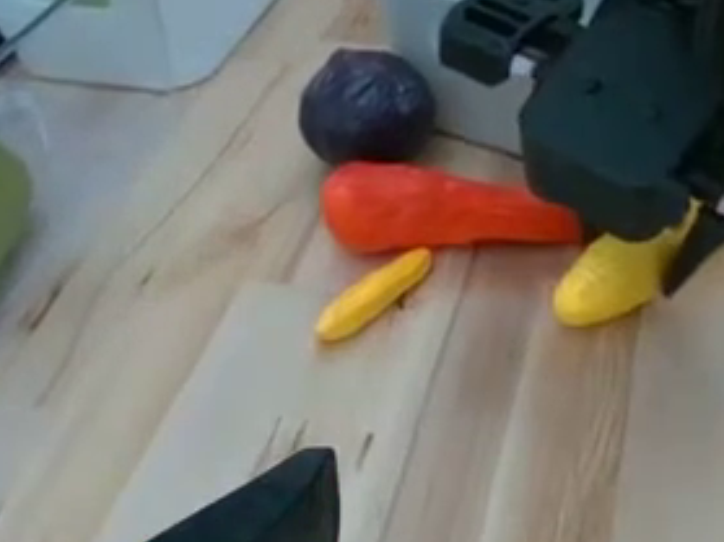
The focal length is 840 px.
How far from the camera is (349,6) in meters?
0.584

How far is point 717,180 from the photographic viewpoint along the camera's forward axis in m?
0.227

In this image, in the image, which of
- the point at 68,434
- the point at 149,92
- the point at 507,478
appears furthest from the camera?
the point at 149,92

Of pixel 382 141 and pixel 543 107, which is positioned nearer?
pixel 543 107

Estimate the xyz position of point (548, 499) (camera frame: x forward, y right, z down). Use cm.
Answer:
(28.7, 6.6, 8.1)

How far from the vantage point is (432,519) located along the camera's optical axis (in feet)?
0.942

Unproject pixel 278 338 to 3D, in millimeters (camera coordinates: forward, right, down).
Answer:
(361, -34, 29)

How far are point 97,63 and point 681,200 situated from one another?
0.398 m

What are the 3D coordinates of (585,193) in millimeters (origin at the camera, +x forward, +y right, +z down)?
(227, 62, -21)

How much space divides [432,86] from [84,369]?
21.7cm

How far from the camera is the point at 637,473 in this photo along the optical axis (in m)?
0.290

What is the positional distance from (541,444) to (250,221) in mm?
189

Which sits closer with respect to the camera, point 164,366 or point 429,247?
point 164,366

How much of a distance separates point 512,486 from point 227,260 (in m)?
0.178

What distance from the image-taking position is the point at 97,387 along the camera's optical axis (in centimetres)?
35.3

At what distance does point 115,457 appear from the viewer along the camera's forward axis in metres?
0.324

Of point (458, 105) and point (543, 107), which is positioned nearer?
point (543, 107)

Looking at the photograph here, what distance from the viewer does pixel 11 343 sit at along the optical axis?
0.376 meters

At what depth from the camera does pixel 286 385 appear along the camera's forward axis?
1.122 ft

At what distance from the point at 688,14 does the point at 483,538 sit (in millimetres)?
179

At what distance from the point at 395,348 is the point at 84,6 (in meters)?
0.282

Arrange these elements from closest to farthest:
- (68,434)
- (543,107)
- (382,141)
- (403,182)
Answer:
1. (543,107)
2. (68,434)
3. (403,182)
4. (382,141)

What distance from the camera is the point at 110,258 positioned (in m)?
0.413
